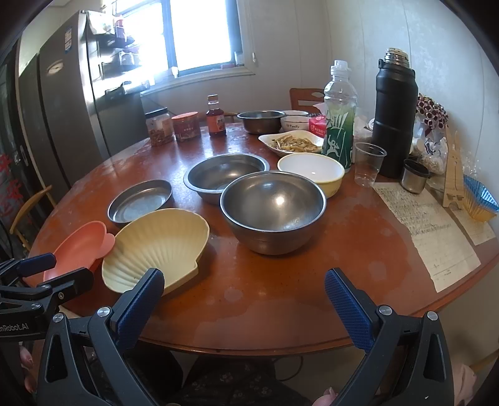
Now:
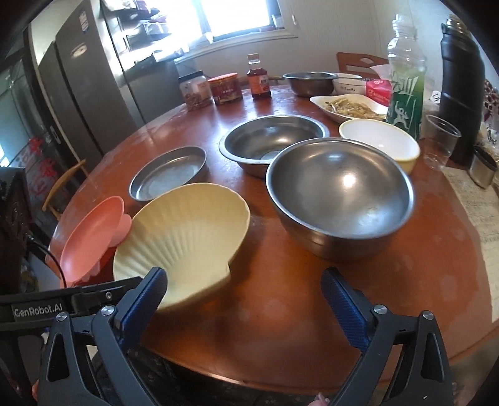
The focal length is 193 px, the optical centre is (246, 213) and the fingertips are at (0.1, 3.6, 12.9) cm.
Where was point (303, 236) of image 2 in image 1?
[250, 238]
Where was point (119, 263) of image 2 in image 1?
[107, 271]
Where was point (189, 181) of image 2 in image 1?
[160, 208]
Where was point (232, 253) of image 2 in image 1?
[198, 255]
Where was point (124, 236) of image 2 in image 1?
[109, 250]
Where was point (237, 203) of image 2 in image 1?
[199, 222]
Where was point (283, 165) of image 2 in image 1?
[232, 193]
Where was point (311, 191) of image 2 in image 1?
[252, 209]
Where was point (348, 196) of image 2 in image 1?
[279, 211]
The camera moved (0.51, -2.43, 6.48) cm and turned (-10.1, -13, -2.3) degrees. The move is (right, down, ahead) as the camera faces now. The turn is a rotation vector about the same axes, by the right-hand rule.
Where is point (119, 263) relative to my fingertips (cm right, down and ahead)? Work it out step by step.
In image 1: (107, 271)
Lens distortion: too large to triangulate
Depth ≈ 17.0 cm
Right of the camera ≈ -13.6 cm
Down from the camera ≈ 5.4 cm
Offset = (right, down, depth) - fingertips = (-13.6, 5.4, 17.0) - (0.1, 3.6, 12.9) = (-13.7, 1.8, 4.1) cm
Would closing now pinch that exact spot? no
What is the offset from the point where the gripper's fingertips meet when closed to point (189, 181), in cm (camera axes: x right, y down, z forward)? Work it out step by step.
In image 1: (160, 208)
Lens distortion: too large to triangulate
Depth ≈ 24.4 cm
Right of the camera ≈ -7.4 cm
Down from the camera ≈ -4.2 cm
Offset = (right, down, depth) - fingertips = (-7.4, -4.2, 24.4) - (0.1, 3.6, 12.9) = (-7.5, -7.8, 11.5) cm
Would closing now pinch that exact spot? no
